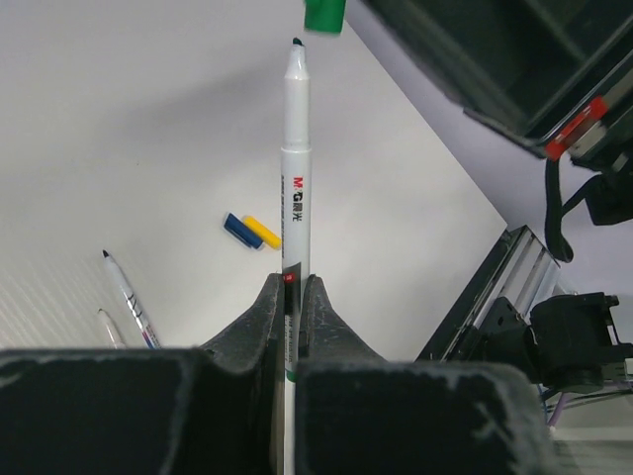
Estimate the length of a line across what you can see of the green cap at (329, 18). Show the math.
True size ≈ 1.1 cm
Edges: (304, 18), (343, 18)
Size in the image = 343 - 304 = 39 px
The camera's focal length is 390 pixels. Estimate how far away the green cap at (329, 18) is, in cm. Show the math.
Depth = focal length × true size / size in the image = 390 × 1.1 / 39 = 11.0 cm
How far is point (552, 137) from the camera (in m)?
0.12
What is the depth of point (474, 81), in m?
0.12
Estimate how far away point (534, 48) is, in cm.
11.3
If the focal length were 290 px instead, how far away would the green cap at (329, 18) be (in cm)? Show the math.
Depth = focal length × true size / size in the image = 290 × 1.1 / 39 = 8.2 cm
